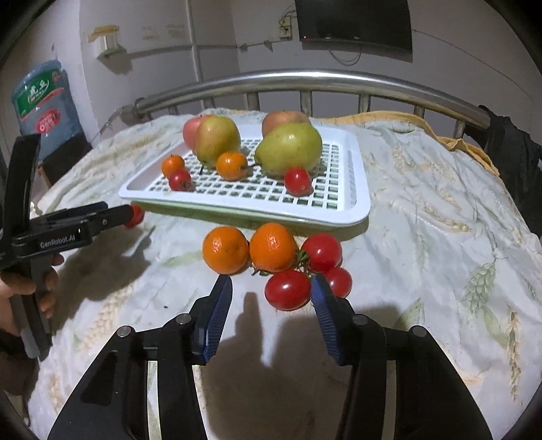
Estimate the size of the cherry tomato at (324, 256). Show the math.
True span ≈ 2.9 cm
Opposite edges: (315, 234), (330, 268)
Span in the image = √((330 - 315)² + (268 - 234)²) = 37 px
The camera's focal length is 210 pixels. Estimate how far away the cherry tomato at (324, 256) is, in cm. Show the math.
Depth = focal length · true span / span in the image = 210 · 2.9 / 37 = 16.5 cm
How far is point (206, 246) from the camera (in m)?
0.16
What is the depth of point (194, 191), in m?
0.26
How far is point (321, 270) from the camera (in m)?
0.15
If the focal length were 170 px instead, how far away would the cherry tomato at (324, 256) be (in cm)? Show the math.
Depth = focal length · true span / span in the image = 170 · 2.9 / 37 = 13.3 cm
